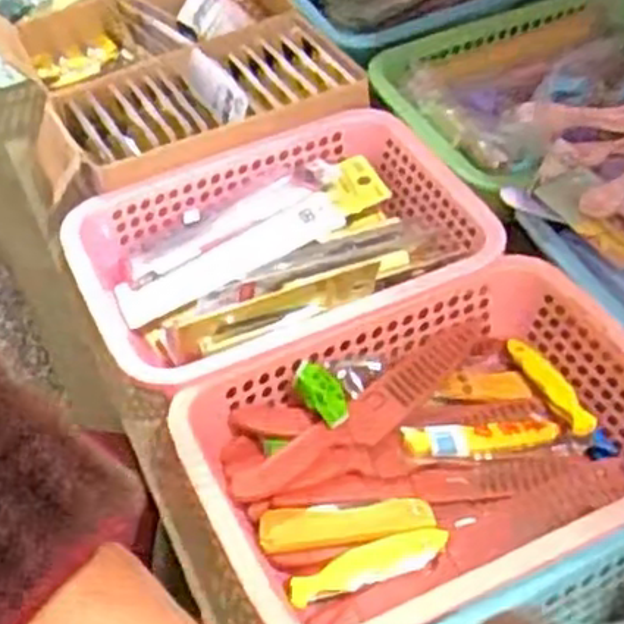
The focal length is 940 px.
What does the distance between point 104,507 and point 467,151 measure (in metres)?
0.55

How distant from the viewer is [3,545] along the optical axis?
0.29 meters

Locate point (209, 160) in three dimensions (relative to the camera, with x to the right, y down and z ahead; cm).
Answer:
(-8.8, -12.9, 79.3)

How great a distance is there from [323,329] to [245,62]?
342 millimetres

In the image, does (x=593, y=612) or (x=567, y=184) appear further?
(x=567, y=184)

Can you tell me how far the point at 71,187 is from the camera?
78.7 cm

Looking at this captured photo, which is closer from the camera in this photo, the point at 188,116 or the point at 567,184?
the point at 567,184

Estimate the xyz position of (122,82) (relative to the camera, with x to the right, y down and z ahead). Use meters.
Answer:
(-0.176, -0.213, 0.859)

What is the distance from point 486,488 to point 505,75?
441 mm

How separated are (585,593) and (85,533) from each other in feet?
1.15

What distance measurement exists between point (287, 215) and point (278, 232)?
0.02 meters

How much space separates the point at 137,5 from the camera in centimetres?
91.9

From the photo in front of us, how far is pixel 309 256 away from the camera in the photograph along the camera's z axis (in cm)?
73.1

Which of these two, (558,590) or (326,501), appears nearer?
(558,590)

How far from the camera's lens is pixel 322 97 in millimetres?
824

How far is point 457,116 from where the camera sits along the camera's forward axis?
809 mm

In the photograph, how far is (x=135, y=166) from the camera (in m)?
0.79

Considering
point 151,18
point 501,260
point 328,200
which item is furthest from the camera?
point 151,18

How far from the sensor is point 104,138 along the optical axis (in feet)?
2.67

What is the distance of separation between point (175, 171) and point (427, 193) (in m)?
0.21

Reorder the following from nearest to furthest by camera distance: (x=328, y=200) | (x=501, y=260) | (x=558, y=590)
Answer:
(x=558, y=590)
(x=501, y=260)
(x=328, y=200)

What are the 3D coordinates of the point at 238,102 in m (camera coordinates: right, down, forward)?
(-0.065, -0.186, 0.826)

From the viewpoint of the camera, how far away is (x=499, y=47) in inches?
36.03
